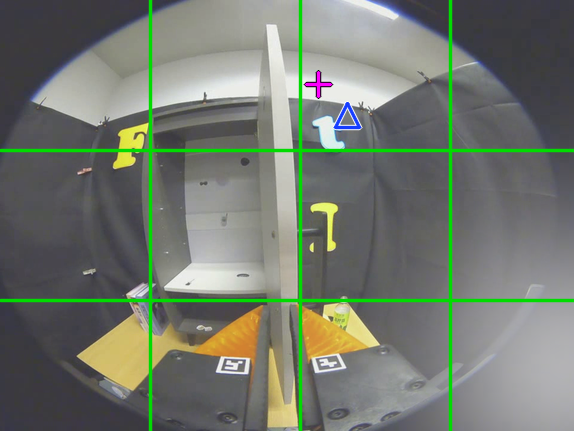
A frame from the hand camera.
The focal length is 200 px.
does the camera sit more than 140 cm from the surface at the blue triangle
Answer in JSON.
{"value": false}
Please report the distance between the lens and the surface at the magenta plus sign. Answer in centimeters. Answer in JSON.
{"value_cm": 104.7}
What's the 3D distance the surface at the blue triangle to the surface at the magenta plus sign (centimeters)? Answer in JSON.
{"value_cm": 33.6}
